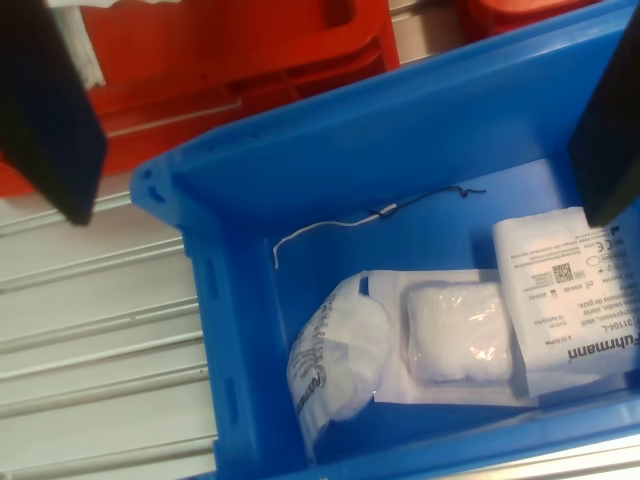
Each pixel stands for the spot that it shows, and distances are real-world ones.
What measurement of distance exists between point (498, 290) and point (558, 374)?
0.156 feet

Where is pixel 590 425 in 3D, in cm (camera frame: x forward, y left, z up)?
(20.5, -9.0, -6.4)

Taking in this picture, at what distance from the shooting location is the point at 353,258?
353mm

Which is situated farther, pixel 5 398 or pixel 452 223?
pixel 5 398

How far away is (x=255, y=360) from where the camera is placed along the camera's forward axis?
0.301 meters

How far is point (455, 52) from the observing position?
24.0 cm

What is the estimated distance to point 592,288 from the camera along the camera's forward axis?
29.5 centimetres

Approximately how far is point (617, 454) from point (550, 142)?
0.159 m

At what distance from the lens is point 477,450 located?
21.4 centimetres

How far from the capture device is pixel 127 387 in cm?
36.8

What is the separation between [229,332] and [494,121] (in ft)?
0.523

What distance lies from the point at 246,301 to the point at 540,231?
0.151 metres

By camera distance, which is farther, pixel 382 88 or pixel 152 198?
pixel 152 198

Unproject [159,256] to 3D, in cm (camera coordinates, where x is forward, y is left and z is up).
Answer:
(38.4, 10.1, -1.4)

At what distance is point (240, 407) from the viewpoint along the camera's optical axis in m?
0.281

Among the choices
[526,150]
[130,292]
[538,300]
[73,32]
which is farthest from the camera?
[73,32]

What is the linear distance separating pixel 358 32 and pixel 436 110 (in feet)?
0.233

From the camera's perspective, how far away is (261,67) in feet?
1.019

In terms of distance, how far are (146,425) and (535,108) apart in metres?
0.274

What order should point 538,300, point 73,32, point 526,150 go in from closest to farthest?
point 538,300
point 526,150
point 73,32

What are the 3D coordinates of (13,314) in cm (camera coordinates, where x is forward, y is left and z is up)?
(39.8, 19.8, -5.2)

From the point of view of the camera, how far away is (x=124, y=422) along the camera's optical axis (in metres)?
0.363

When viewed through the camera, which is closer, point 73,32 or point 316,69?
point 316,69
